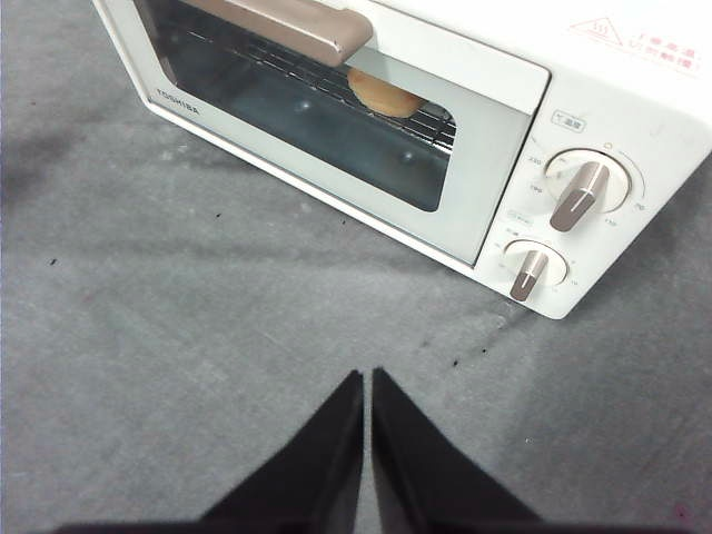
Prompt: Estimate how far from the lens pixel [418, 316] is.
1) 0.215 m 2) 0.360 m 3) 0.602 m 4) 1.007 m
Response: 2) 0.360 m

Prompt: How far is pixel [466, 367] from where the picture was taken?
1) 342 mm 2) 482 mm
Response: 1) 342 mm

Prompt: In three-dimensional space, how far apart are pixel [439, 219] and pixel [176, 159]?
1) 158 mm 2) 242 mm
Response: 2) 242 mm

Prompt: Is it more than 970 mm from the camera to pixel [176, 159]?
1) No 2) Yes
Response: 1) No

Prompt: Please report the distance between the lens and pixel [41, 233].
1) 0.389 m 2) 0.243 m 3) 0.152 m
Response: 1) 0.389 m

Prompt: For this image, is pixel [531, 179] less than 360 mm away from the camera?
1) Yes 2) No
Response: 1) Yes

